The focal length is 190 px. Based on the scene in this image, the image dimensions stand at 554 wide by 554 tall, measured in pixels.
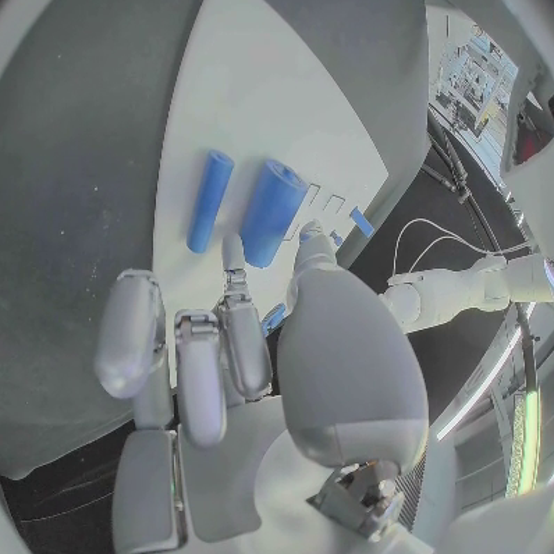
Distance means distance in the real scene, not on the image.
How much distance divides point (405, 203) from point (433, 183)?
14.2cm

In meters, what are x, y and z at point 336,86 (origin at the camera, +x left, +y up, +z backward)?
(-0.044, 0.115, -0.111)

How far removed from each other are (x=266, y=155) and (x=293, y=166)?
32mm

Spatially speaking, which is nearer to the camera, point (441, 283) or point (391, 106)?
point (391, 106)

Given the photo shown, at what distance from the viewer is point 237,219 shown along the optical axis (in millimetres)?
142

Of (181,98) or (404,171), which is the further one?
(404,171)

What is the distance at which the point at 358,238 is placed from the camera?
54.1 cm

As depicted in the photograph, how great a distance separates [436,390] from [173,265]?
1.314 meters

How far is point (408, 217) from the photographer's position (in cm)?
64.6

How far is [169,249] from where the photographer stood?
0.377 ft

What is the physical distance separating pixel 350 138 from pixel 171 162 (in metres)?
0.166

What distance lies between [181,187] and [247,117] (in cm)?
4.8

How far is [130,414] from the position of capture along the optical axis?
0.245 metres

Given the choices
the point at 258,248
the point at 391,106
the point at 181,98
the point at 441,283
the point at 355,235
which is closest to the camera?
the point at 181,98

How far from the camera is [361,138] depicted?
0.584 ft

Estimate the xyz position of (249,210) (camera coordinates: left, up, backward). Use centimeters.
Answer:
(1.9, 3.8, -13.2)

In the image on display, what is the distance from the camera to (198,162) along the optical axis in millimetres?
91

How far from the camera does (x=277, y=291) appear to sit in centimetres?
32.3

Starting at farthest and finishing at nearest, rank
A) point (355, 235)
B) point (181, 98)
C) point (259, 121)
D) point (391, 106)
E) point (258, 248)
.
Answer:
point (355, 235) > point (391, 106) > point (258, 248) > point (259, 121) > point (181, 98)

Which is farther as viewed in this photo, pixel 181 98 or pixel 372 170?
pixel 372 170

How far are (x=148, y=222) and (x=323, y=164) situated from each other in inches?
6.01

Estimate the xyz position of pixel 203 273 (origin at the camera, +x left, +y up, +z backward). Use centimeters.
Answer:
(6.4, 0.3, -15.7)

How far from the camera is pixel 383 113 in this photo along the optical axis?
0.175m
